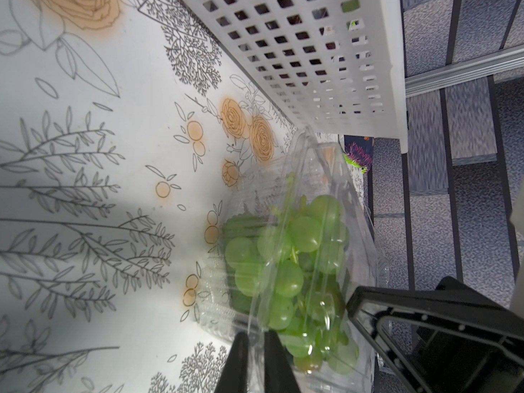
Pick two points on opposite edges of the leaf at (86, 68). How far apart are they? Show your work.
Actual size ≈ 1.3 cm
Endpoints: (77, 75), (101, 58)
Size in the image = √((101 − 77)² + (75 − 58)²) = 29 px
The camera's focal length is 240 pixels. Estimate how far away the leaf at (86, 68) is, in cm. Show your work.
Distance = focal length × actual size / size in the image = 240 × 1.3 / 29 = 10.8 cm
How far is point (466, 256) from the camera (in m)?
0.537
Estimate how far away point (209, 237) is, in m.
0.153
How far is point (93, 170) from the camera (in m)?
0.100
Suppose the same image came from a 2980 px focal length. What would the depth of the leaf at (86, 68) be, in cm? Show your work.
Distance = focal length × actual size / size in the image = 2980 × 1.3 / 29 = 133.6 cm
